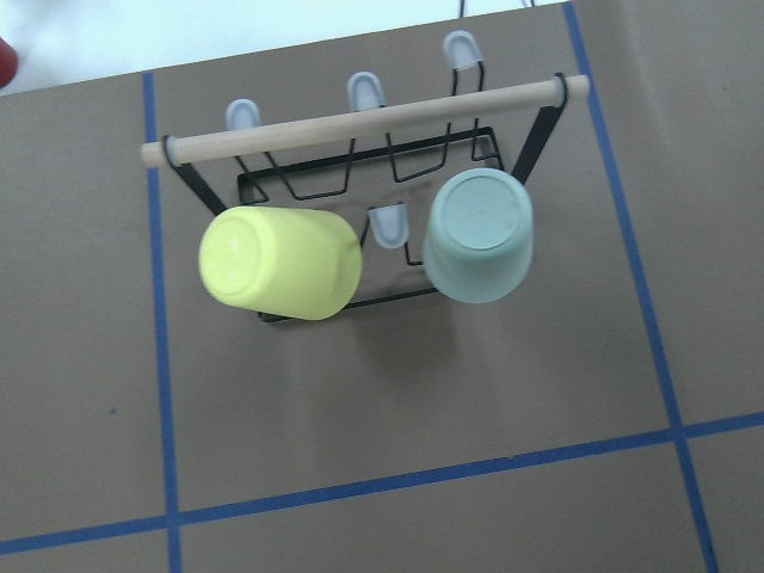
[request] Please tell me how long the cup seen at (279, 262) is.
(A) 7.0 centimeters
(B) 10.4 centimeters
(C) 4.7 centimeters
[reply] (B) 10.4 centimeters
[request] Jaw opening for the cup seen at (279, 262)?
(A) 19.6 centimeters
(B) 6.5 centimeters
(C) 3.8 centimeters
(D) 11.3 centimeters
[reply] (B) 6.5 centimeters
